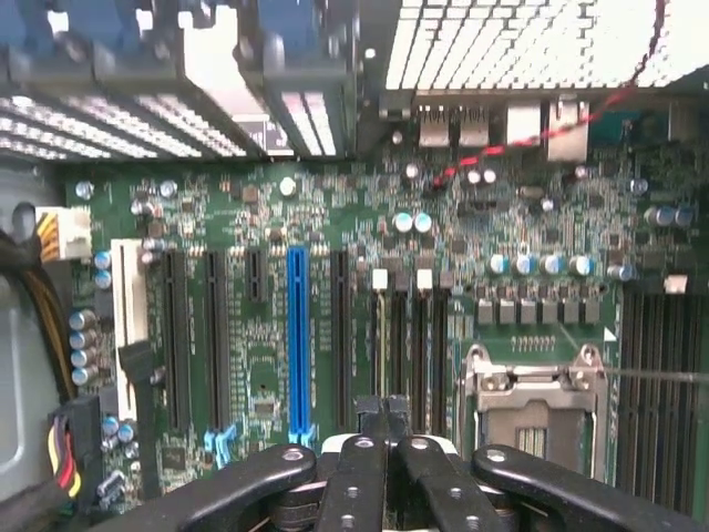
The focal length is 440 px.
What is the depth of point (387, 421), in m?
0.13
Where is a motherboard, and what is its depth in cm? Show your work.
Location: (281, 290)
Opposite edges: (72, 334), (620, 301)
Span in the image = sqrt((620 - 72)**2 + (334 - 301)**2) = 549 px
Physical span ~ 27.2 cm
Depth = focal length * physical span / span in the image = 440 * 27.2 / 549 = 21.8 cm
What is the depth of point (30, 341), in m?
0.20
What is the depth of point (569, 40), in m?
0.13
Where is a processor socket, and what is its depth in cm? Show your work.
Location: (545, 410)
Opposite edges: (463, 407), (607, 412)
Span in the image = sqrt((607 - 463)**2 + (412 - 407)**2) = 144 px
Physical span ~ 7.3 cm
Depth = focal length * physical span / span in the image = 440 * 7.3 / 144 = 22.3 cm
